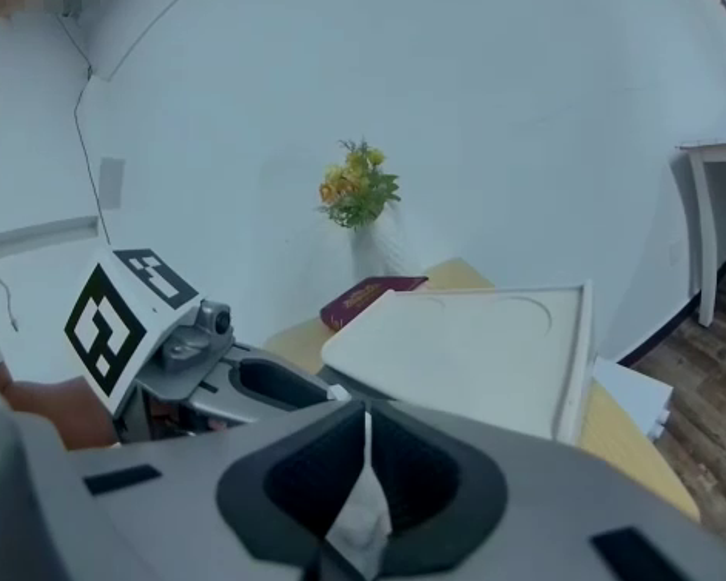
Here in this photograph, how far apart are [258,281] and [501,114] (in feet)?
2.575

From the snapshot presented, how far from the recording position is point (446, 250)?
1.815 feet

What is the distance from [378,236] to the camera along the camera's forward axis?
463mm

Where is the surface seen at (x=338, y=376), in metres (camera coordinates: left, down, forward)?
(0.028, 0.099, 0.258)

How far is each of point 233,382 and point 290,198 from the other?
1.753 ft

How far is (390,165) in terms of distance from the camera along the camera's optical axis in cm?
50.8

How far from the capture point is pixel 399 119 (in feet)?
1.547

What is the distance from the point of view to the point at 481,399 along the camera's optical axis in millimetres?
123

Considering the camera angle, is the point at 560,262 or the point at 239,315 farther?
the point at 239,315

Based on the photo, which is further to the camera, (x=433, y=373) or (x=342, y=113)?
(x=342, y=113)

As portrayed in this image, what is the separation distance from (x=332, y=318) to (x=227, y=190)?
0.479m

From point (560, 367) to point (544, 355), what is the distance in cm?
1.5

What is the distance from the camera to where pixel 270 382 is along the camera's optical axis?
0.556 ft

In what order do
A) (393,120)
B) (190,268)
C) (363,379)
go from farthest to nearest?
(190,268) > (393,120) > (363,379)

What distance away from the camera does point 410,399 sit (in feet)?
0.499

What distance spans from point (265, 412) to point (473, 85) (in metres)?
0.717

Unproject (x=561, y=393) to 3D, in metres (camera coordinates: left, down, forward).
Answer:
(-0.104, 0.055, 0.095)

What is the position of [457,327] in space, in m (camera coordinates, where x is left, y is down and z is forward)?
(-0.084, 0.033, 0.200)

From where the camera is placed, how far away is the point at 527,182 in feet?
1.552

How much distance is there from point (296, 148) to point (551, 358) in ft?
2.079

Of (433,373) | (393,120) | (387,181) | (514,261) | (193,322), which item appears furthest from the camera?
(514,261)

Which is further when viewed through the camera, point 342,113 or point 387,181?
point 342,113

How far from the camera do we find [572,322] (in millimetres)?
128
